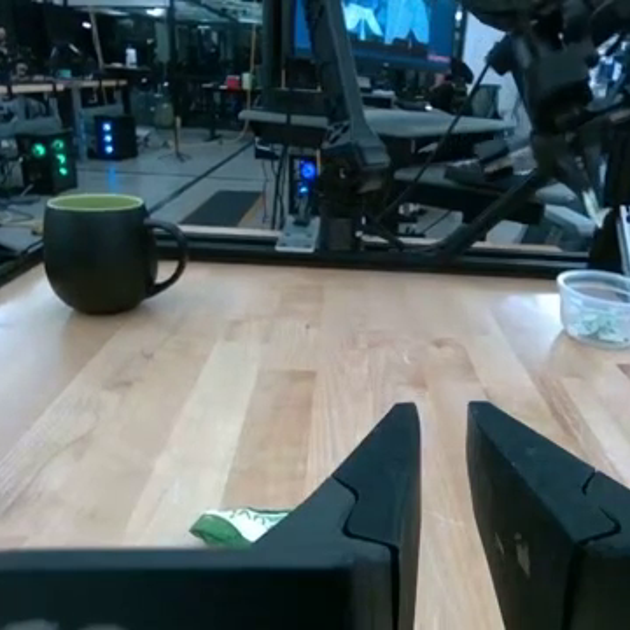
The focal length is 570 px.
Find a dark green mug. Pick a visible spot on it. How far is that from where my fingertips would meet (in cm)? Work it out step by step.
Where the fingertips would meet: pixel (438, 419), depth: about 11.0 cm
Dark green mug: pixel (98, 228), depth: about 51.5 cm
Forward = object depth - fingertip depth = 51.5 - 11.0 = 40.5 cm
Right of the fingertips: about -27.3 cm
Down from the fingertips: about -10.3 cm
Straight-line distance = sqrt(forward^2 + right^2 + down^2) = sqrt(40.5^2 + (-27.3)^2 + (-10.3)^2) = 49.9 cm
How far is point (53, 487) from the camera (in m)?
0.332
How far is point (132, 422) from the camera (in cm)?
39.7
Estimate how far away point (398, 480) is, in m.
0.073
